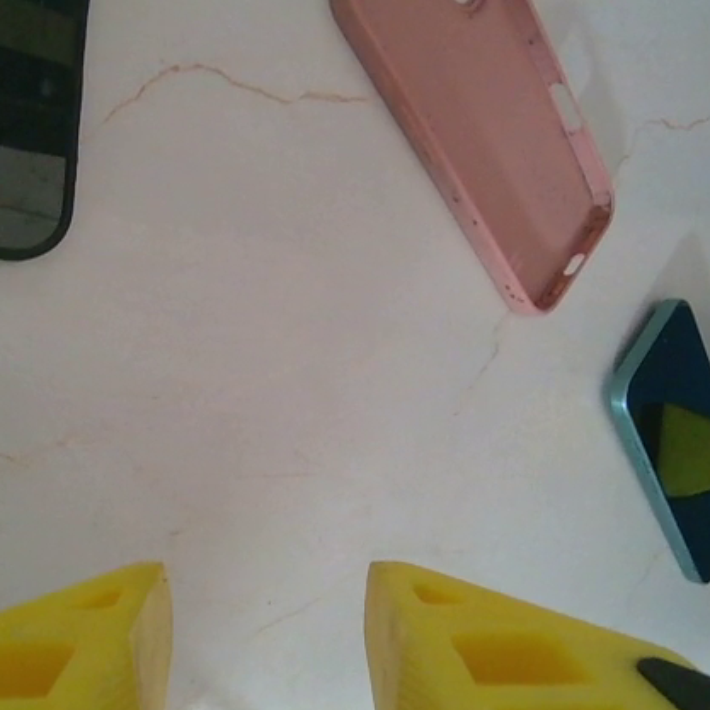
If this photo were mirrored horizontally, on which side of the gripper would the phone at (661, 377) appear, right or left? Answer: Left
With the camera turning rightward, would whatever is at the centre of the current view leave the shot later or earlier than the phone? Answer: Earlier
